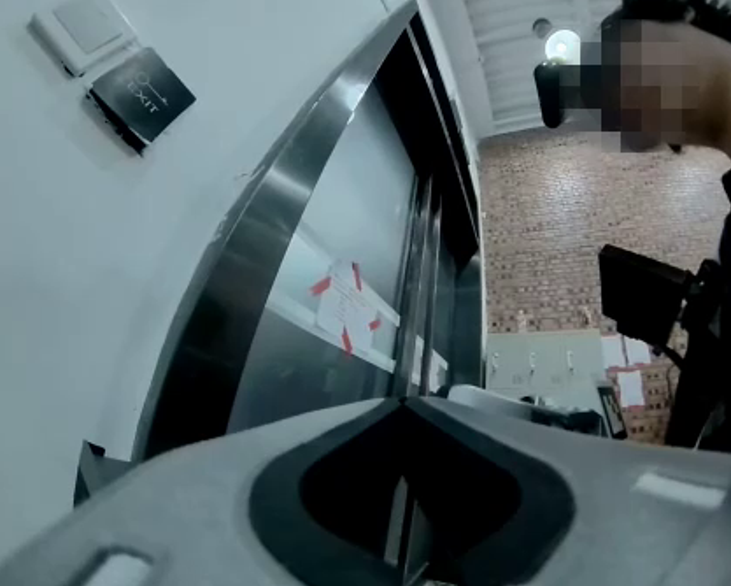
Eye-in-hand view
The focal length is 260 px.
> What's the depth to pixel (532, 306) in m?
2.29
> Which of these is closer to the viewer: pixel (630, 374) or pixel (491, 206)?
pixel (630, 374)
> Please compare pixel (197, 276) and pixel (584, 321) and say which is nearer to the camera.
pixel (197, 276)
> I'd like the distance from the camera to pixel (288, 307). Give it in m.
0.63
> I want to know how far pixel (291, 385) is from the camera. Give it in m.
0.61
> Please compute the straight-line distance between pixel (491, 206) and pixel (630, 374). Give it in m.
2.60
